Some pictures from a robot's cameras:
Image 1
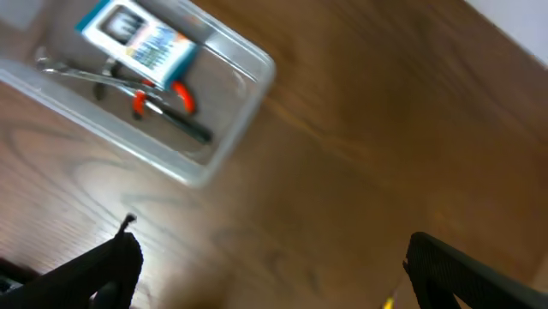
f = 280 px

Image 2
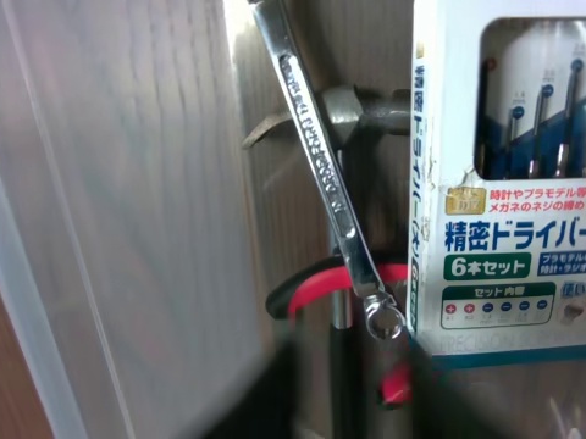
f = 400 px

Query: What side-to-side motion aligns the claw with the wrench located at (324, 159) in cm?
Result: Left 1.0 cm.
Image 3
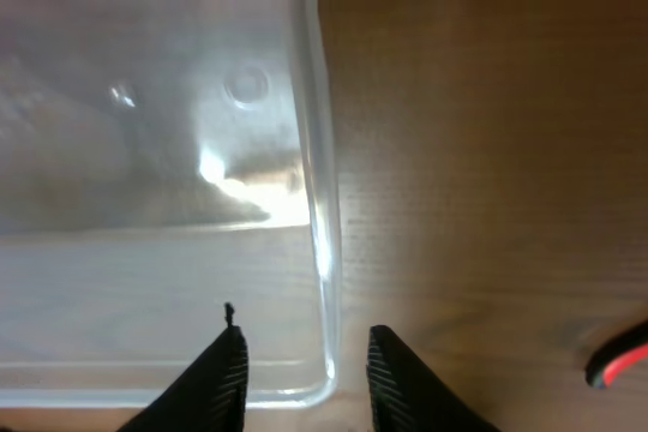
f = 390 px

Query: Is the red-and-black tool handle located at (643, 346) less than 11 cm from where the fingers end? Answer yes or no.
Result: No.
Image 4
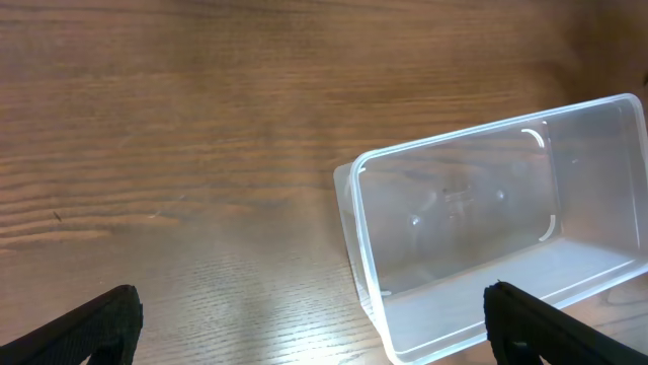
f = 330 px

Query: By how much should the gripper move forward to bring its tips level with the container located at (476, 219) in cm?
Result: 26.9 cm.
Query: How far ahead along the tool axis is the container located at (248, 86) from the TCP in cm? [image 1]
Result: 36.8 cm.
